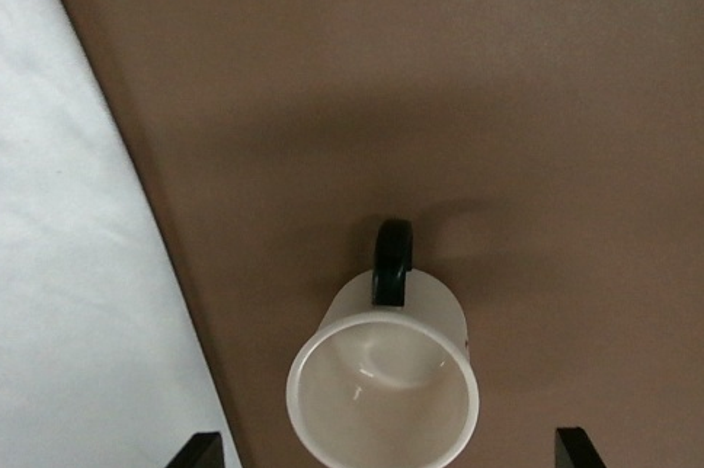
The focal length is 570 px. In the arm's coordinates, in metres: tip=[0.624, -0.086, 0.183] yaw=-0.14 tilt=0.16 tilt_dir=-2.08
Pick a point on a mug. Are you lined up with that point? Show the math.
Mug: pixel (381, 387)
Spot straight below the gripper: (424, 251)
Gap right in the image: about -0.029 m
Gap up in the image: about -0.091 m
Image right, in the arm's axes = (cos(yaw), sin(yaw)) = (cos(-0.14), sin(-0.14)) = (0.990, -0.140)
Image up, in the arm's axes = (-sin(yaw), cos(yaw)) = (0.140, 0.990)
Move = gap right * image right + gap up * image up = -0.029 * (0.990, -0.140) + (-0.091) * (0.140, 0.990) = (-0.041, -0.086) m
New position = tip + move = (0.624, -0.086) + (-0.041, -0.086) = (0.583, -0.172) m
Length of the move = sqrt((-0.041)^2 + (-0.086)^2) = 0.095 m
Lined up (within 0.02 m)? 0.095 >= 0.02, so no
